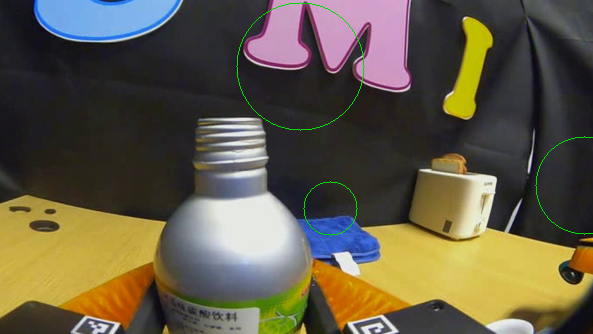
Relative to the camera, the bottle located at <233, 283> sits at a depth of 77 mm.
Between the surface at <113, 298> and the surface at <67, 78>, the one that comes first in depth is the surface at <113, 298>.
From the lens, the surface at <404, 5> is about 444 mm away.
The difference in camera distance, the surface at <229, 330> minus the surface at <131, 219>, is -336 mm.
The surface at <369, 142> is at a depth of 528 mm.
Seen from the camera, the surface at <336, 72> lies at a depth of 448 mm.
